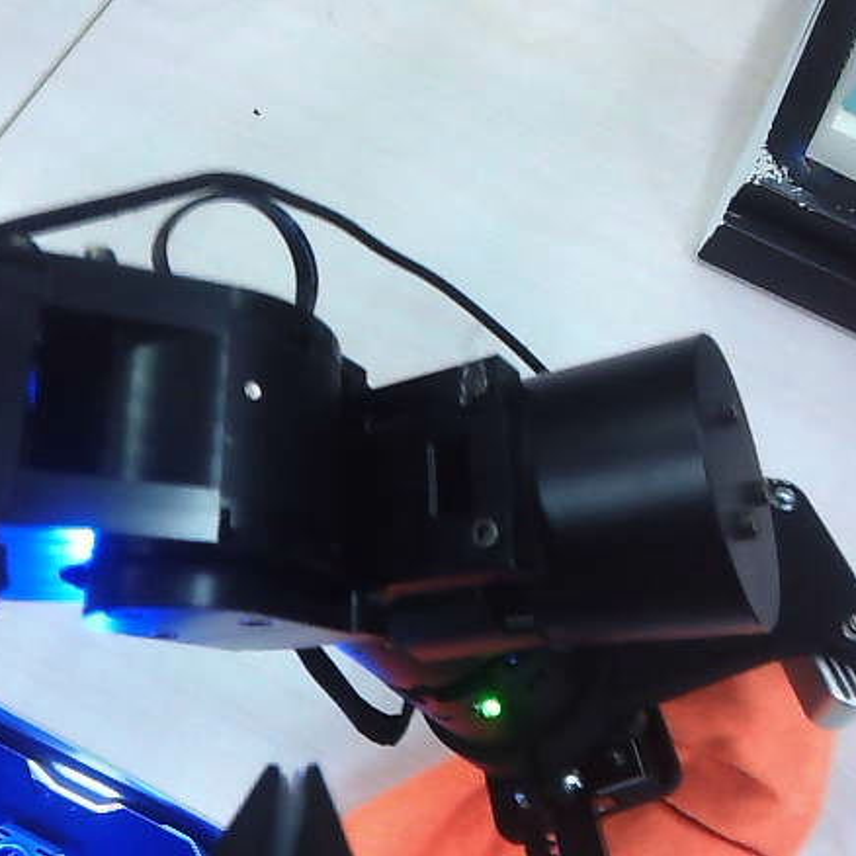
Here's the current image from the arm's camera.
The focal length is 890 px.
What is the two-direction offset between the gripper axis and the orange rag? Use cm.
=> right: 12.6, down: 18.1
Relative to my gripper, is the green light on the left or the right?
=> right
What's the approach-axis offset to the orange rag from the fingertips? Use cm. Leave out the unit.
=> 12.3
